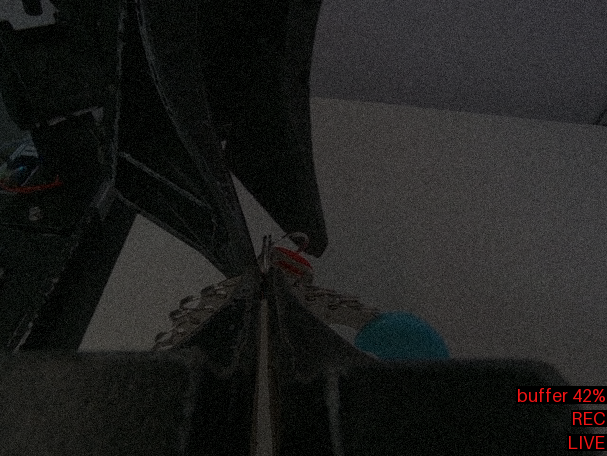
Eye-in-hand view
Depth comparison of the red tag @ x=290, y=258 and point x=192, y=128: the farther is the red tag @ x=290, y=258.
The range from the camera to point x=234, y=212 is 16 centimeters.
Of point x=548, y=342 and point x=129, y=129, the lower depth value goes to point x=129, y=129.
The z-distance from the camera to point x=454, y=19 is 62 centimeters.
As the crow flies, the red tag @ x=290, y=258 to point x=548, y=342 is 29 centimeters.
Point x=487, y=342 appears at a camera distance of 35 centimeters.
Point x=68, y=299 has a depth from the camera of 33 centimeters.
